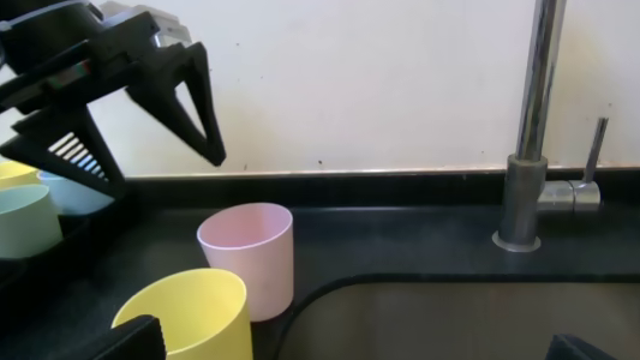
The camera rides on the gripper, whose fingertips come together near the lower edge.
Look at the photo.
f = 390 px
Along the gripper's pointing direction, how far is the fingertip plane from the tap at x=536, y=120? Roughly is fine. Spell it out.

Thirty-one centimetres.

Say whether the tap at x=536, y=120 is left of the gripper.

No.

